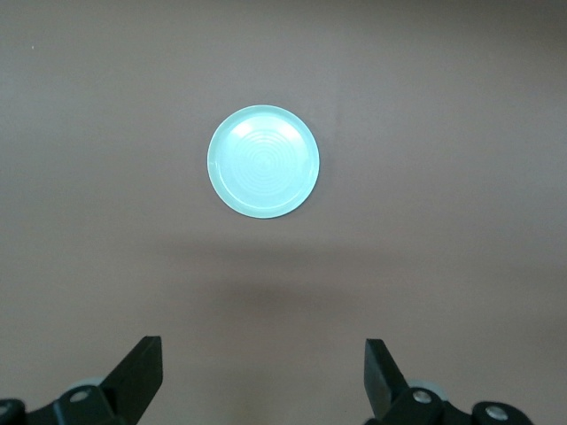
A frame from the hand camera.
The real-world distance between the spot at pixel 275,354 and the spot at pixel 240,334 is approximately 75 mm.
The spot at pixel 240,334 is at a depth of 625 mm.
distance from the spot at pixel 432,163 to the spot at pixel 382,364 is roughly 524 mm
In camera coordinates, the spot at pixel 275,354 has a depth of 629 mm.
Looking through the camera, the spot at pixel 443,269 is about 604 mm away.
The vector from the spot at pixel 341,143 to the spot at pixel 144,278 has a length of 420 mm.
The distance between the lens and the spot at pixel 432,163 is 581 mm.
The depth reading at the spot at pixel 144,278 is 614 mm.
